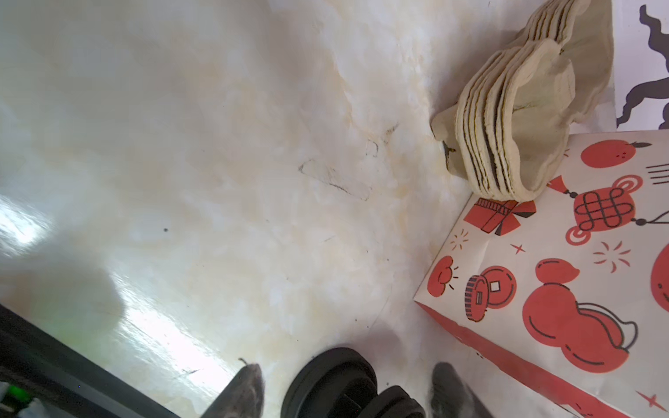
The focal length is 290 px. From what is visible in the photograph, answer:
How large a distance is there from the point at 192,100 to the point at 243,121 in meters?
0.031

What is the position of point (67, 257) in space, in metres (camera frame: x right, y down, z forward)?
(-0.140, 0.024, 0.160)

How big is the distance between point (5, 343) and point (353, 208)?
0.708ft

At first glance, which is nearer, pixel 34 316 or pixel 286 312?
pixel 34 316

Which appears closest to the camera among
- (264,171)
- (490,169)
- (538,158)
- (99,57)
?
(99,57)

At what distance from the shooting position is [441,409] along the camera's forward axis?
3.31 inches

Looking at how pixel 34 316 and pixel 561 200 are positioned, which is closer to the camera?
pixel 34 316

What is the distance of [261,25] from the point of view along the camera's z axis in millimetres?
191

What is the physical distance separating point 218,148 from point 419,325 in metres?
0.262

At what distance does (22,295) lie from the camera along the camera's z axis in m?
0.155

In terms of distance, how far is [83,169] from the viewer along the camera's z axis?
6.21 inches

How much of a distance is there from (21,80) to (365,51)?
0.655 ft

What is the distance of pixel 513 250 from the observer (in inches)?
9.71

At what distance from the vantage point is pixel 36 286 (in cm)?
15.6

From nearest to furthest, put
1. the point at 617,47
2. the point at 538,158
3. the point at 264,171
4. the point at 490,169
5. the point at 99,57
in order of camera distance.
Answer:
the point at 99,57
the point at 264,171
the point at 490,169
the point at 538,158
the point at 617,47

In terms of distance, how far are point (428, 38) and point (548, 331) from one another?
0.240 meters

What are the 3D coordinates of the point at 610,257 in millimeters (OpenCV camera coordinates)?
(191, 31, 196)

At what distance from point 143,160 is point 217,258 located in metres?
0.069

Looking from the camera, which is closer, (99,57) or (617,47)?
(99,57)

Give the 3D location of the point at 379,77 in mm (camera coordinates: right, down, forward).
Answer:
(37, -100, 241)

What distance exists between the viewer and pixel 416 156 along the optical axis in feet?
0.905

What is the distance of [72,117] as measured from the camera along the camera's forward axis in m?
0.153

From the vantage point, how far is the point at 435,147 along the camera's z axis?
287 millimetres
